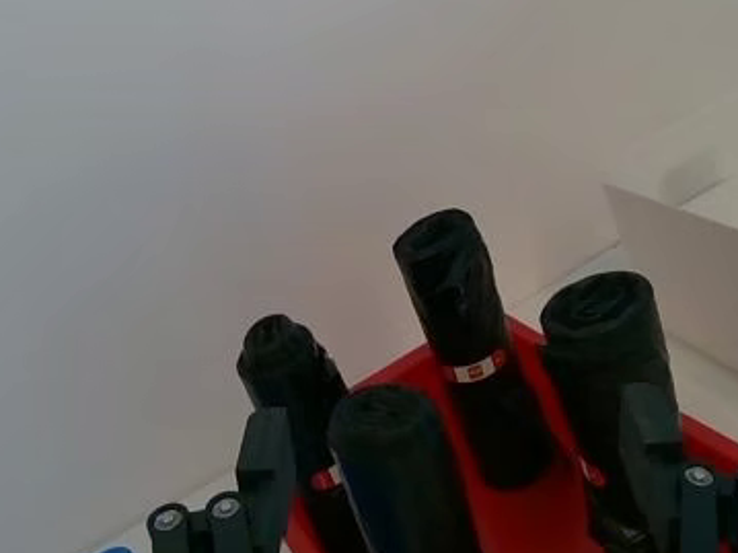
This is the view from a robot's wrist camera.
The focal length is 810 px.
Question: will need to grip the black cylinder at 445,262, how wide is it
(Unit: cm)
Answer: 3.9 centimeters.

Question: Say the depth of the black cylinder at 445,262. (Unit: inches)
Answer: 15.6 inches.

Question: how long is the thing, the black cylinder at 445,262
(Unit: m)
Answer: 0.159 meters.

